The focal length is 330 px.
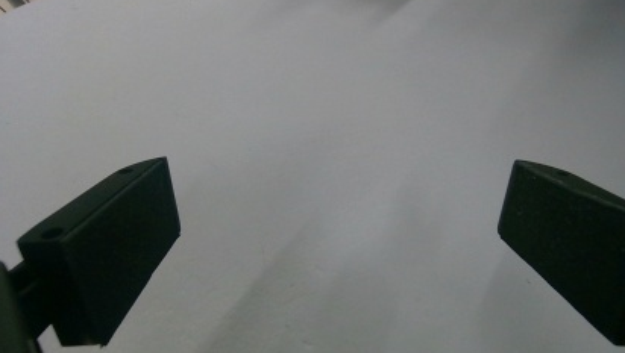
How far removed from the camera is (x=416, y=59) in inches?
8.31

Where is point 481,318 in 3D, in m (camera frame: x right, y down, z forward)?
(0.062, 0.052, 0.119)

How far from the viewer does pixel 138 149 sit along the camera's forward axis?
0.18m

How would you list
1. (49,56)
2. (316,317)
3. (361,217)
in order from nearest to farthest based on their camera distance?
(316,317), (361,217), (49,56)

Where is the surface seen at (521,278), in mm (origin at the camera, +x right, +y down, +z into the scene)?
(81, 40, 127)

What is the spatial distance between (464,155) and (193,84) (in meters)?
0.17

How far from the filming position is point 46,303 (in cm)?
6.0

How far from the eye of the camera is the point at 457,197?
150mm

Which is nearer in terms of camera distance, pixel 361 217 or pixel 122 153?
pixel 361 217

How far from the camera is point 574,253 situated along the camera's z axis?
71 millimetres

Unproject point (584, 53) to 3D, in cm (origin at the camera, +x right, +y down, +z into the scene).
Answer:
(17.0, -7.7, 20.3)

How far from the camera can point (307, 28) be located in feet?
0.80

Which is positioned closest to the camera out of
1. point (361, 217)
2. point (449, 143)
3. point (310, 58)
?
point (361, 217)

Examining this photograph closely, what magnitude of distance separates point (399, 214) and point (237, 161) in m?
0.09

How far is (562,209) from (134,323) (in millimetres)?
146

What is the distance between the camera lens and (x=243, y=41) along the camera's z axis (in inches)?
9.41

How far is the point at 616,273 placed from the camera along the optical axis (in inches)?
2.45

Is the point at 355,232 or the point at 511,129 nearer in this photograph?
the point at 355,232

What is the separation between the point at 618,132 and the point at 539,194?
13.4cm

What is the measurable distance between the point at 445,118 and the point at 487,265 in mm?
83

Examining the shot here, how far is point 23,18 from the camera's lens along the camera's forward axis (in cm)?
28.6

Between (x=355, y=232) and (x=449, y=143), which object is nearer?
(x=355, y=232)

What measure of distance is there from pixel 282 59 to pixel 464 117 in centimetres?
12.1
